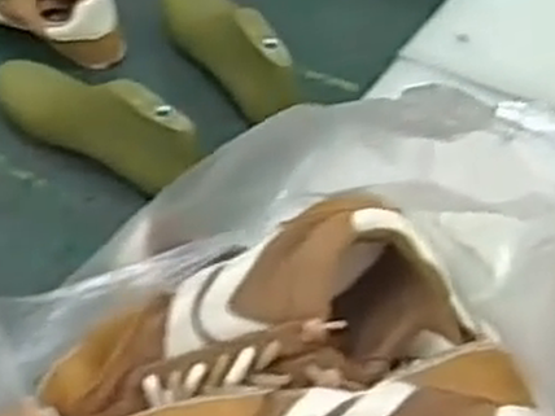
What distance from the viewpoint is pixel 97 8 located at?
984 mm

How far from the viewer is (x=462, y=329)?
627 millimetres

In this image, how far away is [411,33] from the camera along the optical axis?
1.07 meters

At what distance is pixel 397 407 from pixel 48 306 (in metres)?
0.17

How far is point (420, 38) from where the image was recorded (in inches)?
41.21

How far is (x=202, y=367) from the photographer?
0.53 meters

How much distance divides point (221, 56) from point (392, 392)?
512 mm

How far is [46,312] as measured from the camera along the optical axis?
1.621 feet

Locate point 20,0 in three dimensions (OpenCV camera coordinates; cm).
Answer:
(-25.8, -20.9, 99.7)

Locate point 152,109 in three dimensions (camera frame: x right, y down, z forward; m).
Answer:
(-0.105, -0.083, 0.855)

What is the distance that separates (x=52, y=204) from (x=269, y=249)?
15.44 inches

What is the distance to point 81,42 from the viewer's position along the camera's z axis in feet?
3.27

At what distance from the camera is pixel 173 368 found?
0.53 meters

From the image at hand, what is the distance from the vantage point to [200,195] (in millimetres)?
590

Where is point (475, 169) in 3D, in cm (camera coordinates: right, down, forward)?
(9.1, -2.0, 51.0)
